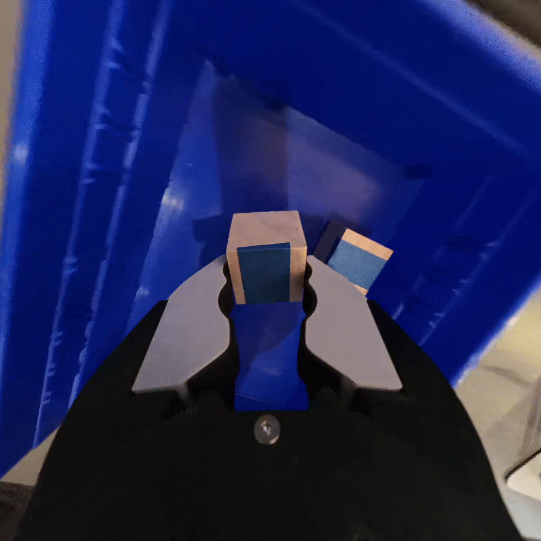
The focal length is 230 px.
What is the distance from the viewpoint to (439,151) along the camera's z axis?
13.5 centimetres

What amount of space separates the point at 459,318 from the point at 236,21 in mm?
190

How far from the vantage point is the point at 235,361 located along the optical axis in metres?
0.076

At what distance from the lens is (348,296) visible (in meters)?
0.096

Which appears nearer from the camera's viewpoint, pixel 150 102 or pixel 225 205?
pixel 150 102

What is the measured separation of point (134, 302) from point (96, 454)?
0.174 m

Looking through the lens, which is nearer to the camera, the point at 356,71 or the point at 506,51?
the point at 506,51

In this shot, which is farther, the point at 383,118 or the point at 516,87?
the point at 383,118

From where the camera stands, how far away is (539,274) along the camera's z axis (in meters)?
0.103

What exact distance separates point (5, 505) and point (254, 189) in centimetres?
52.8

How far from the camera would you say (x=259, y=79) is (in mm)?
145

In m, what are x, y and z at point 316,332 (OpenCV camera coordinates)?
(0.016, 0.022, 0.079)

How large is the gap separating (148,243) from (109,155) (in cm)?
8.3

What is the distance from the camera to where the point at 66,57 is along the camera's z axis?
0.246 feet

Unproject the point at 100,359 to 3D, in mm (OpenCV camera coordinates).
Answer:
(-140, 74, 188)

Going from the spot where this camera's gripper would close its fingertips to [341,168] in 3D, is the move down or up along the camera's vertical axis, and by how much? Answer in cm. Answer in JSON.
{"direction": "up", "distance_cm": 7.2}

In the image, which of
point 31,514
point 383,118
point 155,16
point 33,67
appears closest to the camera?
point 31,514

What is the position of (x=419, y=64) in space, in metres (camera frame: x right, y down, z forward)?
(0.059, -0.081, 0.089)

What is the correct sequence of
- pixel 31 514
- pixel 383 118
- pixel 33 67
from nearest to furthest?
pixel 31 514, pixel 33 67, pixel 383 118

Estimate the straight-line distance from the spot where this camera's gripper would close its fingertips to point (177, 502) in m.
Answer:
0.116

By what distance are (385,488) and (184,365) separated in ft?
0.182

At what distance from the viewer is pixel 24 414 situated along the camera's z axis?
0.130m

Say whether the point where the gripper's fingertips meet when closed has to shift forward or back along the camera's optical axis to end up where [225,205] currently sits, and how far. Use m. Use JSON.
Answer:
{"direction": "forward", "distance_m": 0.035}

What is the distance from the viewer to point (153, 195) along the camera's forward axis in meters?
0.161

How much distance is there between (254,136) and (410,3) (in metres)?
0.110

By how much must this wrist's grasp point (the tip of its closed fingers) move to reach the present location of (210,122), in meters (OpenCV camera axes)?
(-0.041, -0.099, 0.015)

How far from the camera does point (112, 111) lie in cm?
9.9
